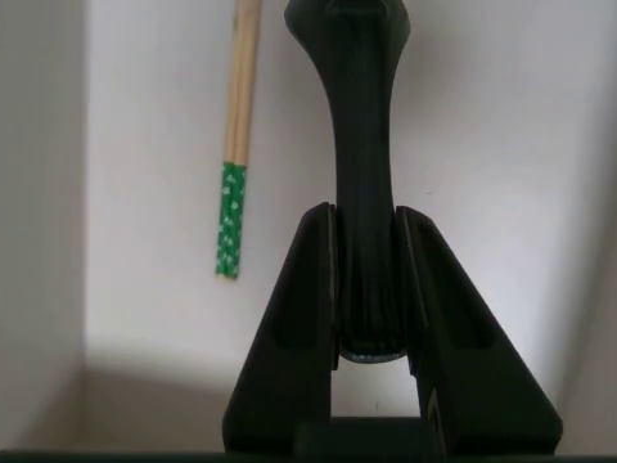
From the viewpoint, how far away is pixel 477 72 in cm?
23.5

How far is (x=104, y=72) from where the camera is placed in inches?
10.17

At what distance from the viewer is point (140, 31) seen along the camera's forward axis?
0.25 meters

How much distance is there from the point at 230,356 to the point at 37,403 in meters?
0.12

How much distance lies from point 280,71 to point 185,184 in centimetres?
9.1

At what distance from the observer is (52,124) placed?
0.25 metres

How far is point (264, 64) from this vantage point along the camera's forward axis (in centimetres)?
24.6

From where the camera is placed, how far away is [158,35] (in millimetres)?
251

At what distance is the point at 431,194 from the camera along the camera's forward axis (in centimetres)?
25.1

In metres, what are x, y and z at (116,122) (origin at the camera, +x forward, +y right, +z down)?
(0.264, -0.117, -0.067)

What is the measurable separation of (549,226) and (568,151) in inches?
1.82

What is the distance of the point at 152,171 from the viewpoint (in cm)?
26.8

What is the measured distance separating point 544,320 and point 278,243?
176 millimetres

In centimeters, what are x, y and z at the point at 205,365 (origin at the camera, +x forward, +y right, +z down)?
(29.3, -7.1, 9.3)

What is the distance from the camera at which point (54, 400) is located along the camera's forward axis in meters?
0.29

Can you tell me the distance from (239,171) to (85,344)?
171 millimetres

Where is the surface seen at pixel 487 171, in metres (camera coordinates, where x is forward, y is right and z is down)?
(0.245, 0.108, -0.036)

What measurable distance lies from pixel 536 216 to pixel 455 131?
0.07 metres
